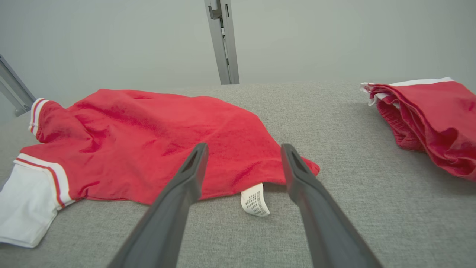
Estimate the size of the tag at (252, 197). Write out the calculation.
Real span ≈ 2.4 cm
Opposite edges: (250, 187), (257, 215)
Span in the image = √((257 − 250)² + (215 − 187)²) = 29 px
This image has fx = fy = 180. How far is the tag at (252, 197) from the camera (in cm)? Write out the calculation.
Distance from the camera = focal length × real span ÷ span in the image = 180 × 2.4 ÷ 29 = 14.9 cm
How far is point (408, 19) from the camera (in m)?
0.52
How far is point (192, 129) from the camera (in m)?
0.21
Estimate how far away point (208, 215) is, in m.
0.17
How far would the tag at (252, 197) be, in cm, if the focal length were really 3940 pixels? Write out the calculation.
Distance from the camera = focal length × real span ÷ span in the image = 3940 × 2.4 ÷ 29 = 326.1 cm
